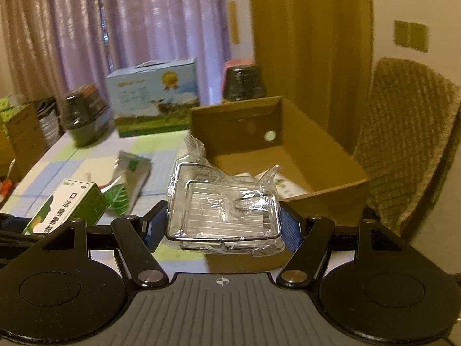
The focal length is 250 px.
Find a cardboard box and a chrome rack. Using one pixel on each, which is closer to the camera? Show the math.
Cardboard box: at (321, 149), depth: about 38.6 cm
Chrome rack: at (222, 211), depth: about 12.7 cm
Depths: 12.7 < 38.6
Closer to the camera: chrome rack
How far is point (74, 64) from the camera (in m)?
1.48
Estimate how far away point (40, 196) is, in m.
0.50
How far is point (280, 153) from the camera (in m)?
0.57
